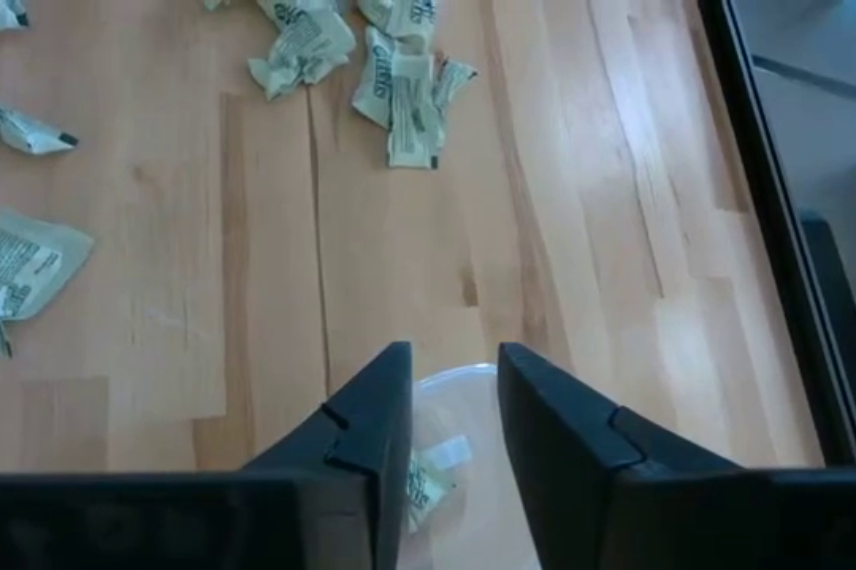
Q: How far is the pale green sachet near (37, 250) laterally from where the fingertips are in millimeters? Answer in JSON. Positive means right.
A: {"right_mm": -159}
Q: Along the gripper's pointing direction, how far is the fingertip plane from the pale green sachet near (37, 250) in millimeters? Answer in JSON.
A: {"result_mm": 96}
